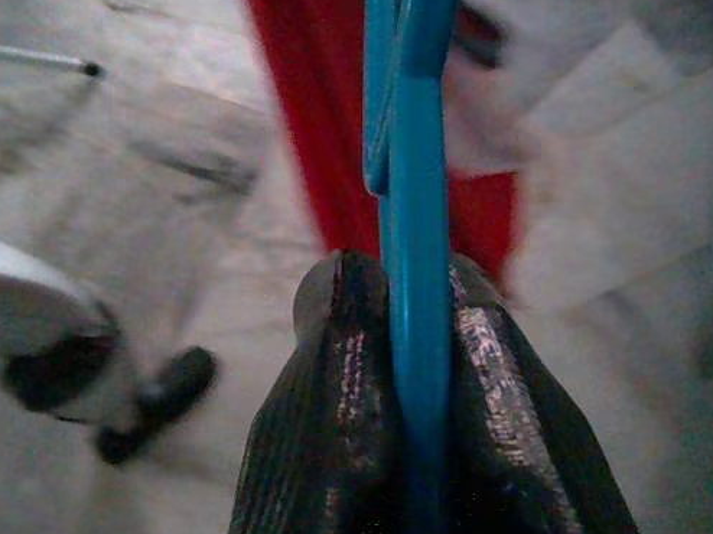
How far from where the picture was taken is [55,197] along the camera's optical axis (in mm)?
903

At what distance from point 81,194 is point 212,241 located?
0.792 feet

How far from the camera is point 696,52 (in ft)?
2.776

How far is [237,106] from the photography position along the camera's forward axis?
0.925 metres

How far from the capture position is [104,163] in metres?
0.916

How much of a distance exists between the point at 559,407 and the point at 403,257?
0.076ft

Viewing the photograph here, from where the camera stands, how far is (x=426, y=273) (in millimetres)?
68

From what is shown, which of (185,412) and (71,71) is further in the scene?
(71,71)

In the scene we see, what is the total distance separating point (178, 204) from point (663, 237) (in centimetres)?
68.8

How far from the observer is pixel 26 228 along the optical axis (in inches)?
34.79

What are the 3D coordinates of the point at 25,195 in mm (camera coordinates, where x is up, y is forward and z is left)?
(111, 908, 521)

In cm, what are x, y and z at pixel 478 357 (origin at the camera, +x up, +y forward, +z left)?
(-1.0, 6.4, -1.3)

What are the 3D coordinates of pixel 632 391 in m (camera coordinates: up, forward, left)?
(-0.146, 0.678, -0.321)

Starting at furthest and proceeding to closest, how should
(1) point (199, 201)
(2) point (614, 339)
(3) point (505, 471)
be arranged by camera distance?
(1) point (199, 201) → (2) point (614, 339) → (3) point (505, 471)

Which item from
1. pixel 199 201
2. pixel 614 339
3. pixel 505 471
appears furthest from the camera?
pixel 199 201

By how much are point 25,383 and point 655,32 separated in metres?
0.938

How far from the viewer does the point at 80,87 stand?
982 mm

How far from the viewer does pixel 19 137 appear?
95.8 cm

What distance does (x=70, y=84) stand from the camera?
38.90 inches

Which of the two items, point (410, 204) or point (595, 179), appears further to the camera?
point (595, 179)

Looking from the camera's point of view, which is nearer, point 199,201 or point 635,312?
point 635,312

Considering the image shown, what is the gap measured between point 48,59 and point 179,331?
58.2 centimetres

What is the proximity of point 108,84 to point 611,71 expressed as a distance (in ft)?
2.660
